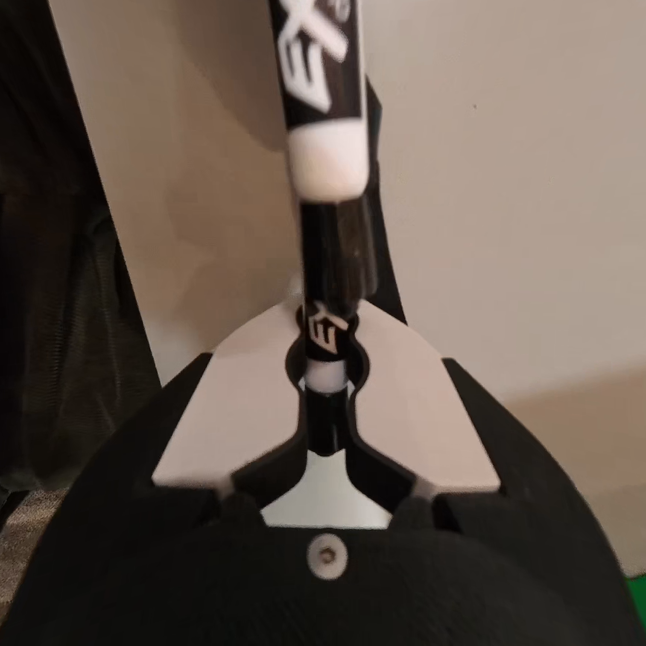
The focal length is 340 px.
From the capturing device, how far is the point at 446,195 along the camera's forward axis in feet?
0.53

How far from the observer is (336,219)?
3.06 inches

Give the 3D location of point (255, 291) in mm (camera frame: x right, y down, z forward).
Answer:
(-32, -15, 166)

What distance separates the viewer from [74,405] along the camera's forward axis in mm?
232

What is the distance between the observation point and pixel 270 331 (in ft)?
0.35

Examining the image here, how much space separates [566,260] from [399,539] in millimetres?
173

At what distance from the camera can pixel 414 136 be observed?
15.4cm

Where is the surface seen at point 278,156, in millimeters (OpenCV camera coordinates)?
(-20, -75, 153)

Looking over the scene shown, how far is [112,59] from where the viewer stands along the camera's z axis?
0.467 ft

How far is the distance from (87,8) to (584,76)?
0.21m

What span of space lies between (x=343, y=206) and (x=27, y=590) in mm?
83

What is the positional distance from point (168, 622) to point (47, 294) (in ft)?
0.76

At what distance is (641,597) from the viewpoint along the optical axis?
201 millimetres

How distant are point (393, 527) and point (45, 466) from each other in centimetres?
29.3

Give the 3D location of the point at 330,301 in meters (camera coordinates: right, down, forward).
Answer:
(0.002, -0.006, 0.091)

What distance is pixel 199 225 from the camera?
15.8cm

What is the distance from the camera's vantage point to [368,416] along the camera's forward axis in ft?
0.26

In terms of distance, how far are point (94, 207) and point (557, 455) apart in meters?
0.32
